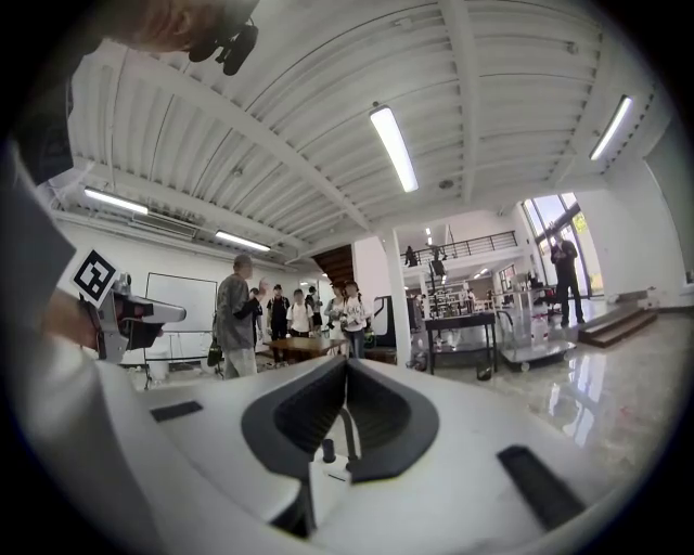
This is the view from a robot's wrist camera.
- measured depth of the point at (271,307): 316 cm.
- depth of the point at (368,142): 156 cm.
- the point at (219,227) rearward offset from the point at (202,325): 67 cm.
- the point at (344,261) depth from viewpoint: 457 cm.
